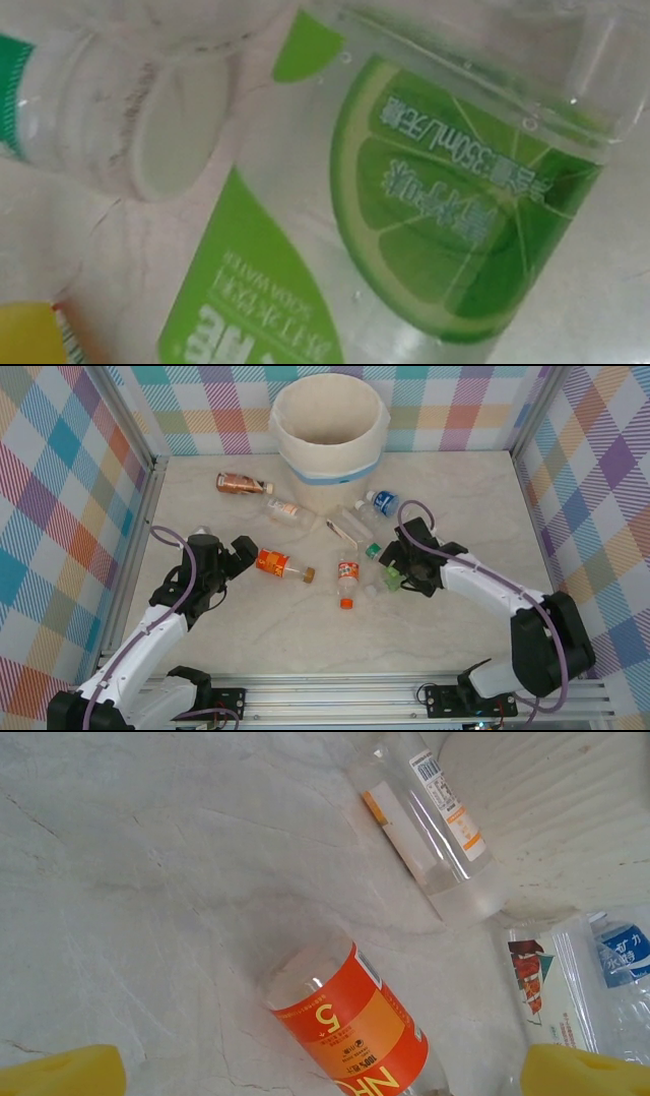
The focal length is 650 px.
Operator: how far till the fingertips are even with the green lime label near x=397, y=267
No need to be exact.
Robot: 0.01 m
